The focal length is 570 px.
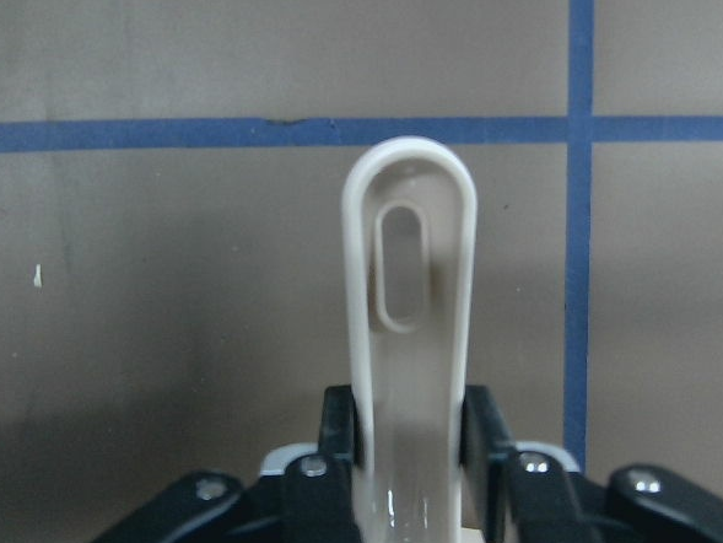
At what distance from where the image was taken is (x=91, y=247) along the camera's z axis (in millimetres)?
203

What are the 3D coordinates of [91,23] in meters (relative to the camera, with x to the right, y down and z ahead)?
(-0.091, -0.084, 0.195)

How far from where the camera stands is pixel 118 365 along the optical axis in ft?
0.69

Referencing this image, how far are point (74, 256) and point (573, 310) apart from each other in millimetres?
187

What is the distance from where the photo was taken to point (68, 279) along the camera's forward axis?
204 mm

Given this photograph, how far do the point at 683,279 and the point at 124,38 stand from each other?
0.23 metres

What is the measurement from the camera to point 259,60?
7.93 inches

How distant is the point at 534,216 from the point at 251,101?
11.3 cm

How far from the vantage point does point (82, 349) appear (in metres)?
0.21

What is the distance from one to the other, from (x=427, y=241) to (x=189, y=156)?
0.10 m

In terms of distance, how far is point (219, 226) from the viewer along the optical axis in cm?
20.7

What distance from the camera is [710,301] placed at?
22.9 centimetres

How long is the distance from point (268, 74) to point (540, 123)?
0.10 meters

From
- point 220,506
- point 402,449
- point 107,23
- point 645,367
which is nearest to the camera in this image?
point 220,506

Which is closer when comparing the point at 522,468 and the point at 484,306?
the point at 522,468

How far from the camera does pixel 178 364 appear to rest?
21.1 centimetres

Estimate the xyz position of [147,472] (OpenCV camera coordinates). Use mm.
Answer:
(-80, 75, 215)

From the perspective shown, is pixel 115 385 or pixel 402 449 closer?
pixel 402 449

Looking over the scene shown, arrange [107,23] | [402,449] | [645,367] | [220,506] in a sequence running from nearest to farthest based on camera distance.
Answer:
[220,506] < [402,449] < [107,23] < [645,367]

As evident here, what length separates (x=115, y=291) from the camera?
206mm

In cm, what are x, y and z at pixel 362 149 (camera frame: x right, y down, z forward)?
(0.0, -4.4, 20.9)

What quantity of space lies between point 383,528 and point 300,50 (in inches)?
6.30

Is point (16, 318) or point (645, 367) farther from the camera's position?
point (645, 367)
